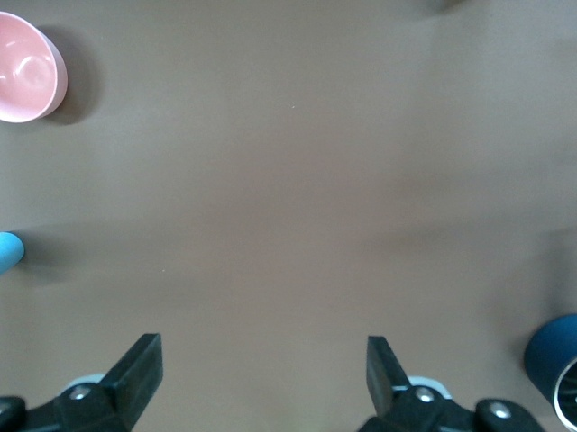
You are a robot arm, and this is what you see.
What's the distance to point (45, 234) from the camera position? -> 56.8 centimetres
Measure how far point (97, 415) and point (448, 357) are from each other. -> 61.7 centimetres
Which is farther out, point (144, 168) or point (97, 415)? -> point (144, 168)
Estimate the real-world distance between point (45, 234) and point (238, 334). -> 35.9 centimetres
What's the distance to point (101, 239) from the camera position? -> 56.6 centimetres
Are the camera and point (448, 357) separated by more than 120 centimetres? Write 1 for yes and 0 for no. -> 0
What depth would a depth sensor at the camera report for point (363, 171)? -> 51.9 centimetres
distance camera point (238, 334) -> 59.6 centimetres
